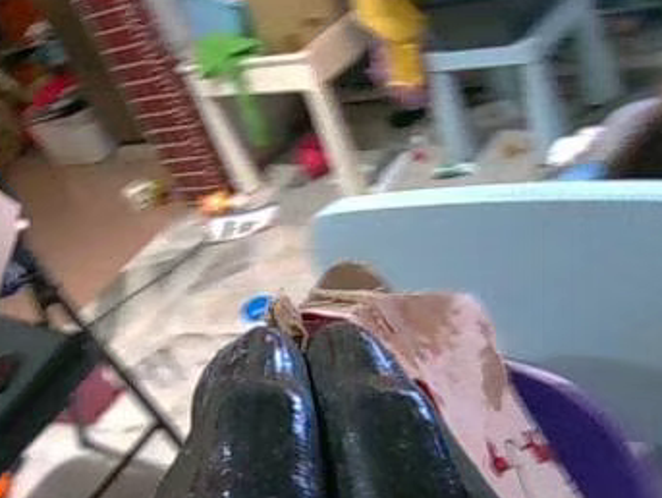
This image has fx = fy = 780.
From where this photo was taken, how far away is the point at (248, 489)? I'd say 0.061 m.
I need to know: is the point at (313, 431) over 0.2 m from the camera? Nope
From the camera, how far is the point at (394, 383)? 0.079 m or so.
As seen in the photo, which lies farther from the camera: the point at (199, 491) or the point at (641, 132)? the point at (641, 132)
Measure how far the point at (423, 402) and the point at (394, 383) are from each other. 0.005 m
